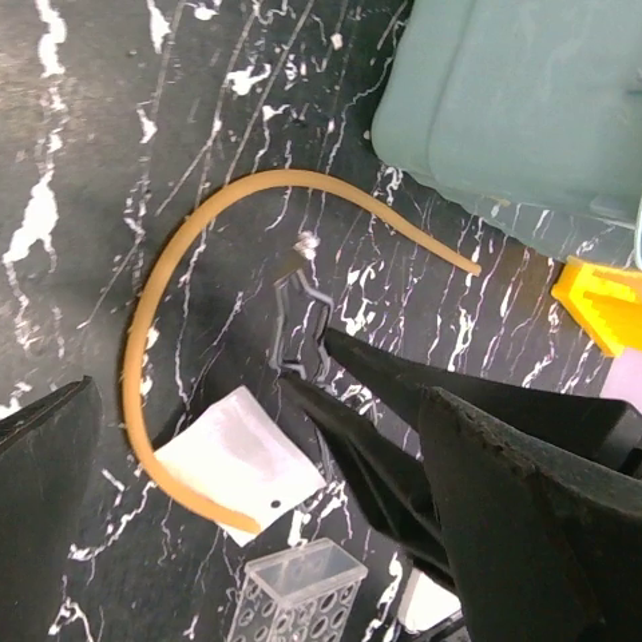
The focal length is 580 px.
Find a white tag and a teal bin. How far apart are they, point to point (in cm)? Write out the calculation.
White tag: pixel (233, 455), depth ≈ 29.0 cm
Teal bin: pixel (634, 117), depth ≈ 18.6 cm
Offset in the image plane ≈ 19.0 cm
Depth offset = 29.0 - 18.6 = 10.4 cm
Straight-line distance = √(offset in the image plane² + depth offset²) = √(19.0² + 10.4²) = 21.7 cm
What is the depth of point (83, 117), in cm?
19.3
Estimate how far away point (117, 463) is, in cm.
25.0
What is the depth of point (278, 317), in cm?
28.8
